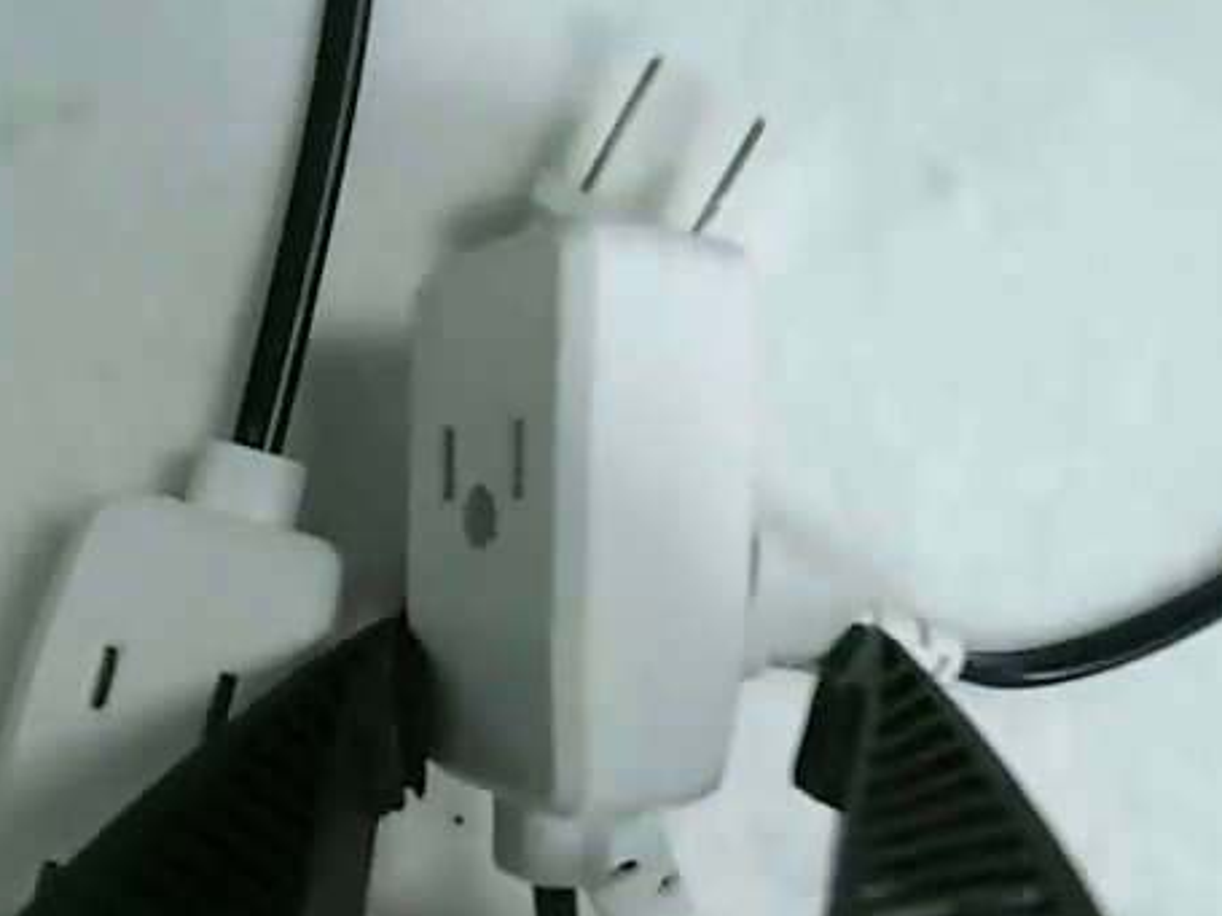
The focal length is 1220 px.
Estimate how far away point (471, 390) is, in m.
0.13
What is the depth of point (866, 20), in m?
0.15
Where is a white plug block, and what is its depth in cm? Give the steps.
Location: (586, 350)
Endpoints: (576, 815), (585, 221)
Apparent size = √((585 - 576)² + (815 - 221)²) = 594 px
Actual size ≈ 5.9 cm
Distance = focal length · actual size / apparent size = 1220 · 5.9 / 594 = 12.1 cm
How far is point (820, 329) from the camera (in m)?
0.15
